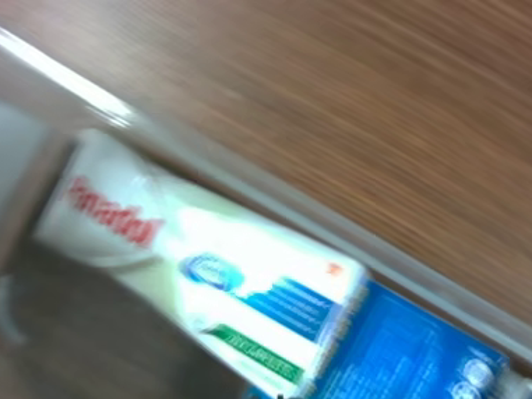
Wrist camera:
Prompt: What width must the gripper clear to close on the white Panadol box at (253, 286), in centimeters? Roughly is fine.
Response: approx. 5 cm

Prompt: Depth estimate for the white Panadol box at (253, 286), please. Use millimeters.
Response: approx. 162 mm

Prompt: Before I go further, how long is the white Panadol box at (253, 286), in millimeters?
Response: approx. 119 mm

